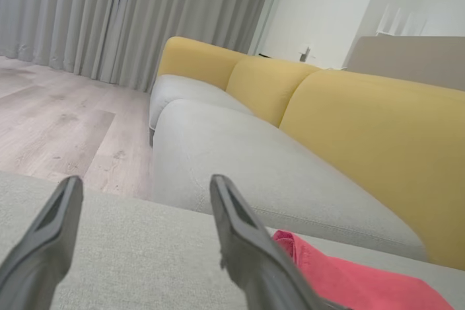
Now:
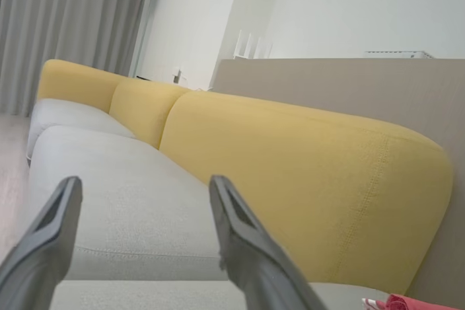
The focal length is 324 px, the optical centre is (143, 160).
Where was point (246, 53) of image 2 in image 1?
[392, 30]
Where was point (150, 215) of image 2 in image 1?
[277, 181]
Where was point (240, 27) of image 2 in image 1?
[388, 0]
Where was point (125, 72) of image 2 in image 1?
[245, 49]
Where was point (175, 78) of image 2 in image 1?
[302, 56]
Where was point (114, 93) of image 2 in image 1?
[233, 71]
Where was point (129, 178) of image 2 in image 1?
[254, 148]
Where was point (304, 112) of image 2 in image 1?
[460, 95]
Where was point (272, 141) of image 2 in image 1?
[415, 125]
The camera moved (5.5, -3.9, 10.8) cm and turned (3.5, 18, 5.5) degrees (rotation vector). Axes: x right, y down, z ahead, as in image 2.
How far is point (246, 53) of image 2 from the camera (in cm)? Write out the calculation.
In image 1: (392, 30)
Lens distortion: too large to triangulate
Estimated depth ≈ 183.4 cm
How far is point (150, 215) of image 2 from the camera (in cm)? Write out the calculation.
In image 1: (277, 181)
Lens distortion: small
Corrected for the turn = (277, 181) rotated by (-3.5, -18, -5.5) degrees = (171, 191)
Parallax in y = 191 − 215 = -24 px
Pixels from centre = 191 − 160 = 31 px
Depth = (focal length × move down − pixels from centre × move ahead) ÷ parallax = (324 × (-3.9) − 31 × 10.8) ÷ (-24) = (-1263.6 − 334.8) ÷ (-24) = -1598.4 ÷ (-24) = 66.6 cm
